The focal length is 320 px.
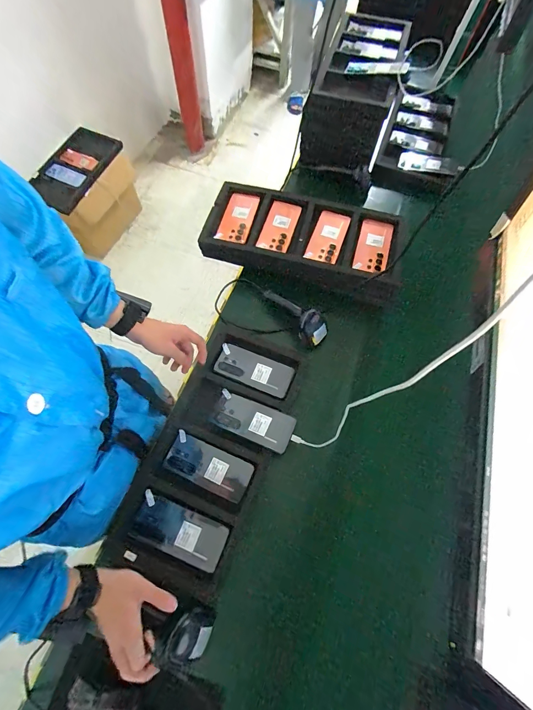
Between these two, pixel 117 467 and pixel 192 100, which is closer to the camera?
pixel 117 467

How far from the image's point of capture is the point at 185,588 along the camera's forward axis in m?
0.54

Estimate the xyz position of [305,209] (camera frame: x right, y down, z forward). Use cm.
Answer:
(10.4, -38.4, 85.0)

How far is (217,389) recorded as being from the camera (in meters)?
0.70

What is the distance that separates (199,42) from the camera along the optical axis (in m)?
1.64

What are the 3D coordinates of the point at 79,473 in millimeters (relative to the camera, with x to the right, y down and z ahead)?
(-226, 143, 387)

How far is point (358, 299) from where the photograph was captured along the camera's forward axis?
2.475ft

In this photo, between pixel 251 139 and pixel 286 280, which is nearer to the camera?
pixel 286 280

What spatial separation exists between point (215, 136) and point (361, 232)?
67.60 inches

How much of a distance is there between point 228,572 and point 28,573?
0.30 m

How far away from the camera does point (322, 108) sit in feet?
2.99

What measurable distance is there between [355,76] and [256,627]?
1.36 meters

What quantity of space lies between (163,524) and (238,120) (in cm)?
249.2

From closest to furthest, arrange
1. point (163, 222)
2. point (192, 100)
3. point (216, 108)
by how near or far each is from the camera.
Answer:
point (163, 222), point (192, 100), point (216, 108)

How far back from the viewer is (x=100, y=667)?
1.639ft

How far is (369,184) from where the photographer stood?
0.97 m

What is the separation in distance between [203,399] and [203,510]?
214 millimetres

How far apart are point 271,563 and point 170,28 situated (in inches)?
88.55

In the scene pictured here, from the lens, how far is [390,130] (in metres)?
1.10

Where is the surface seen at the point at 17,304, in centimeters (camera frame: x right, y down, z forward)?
(-23.2, -4.7, 30.0)

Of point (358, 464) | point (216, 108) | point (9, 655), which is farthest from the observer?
point (216, 108)

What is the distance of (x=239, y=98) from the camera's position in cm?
226.3

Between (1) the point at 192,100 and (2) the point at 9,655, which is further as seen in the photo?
(1) the point at 192,100
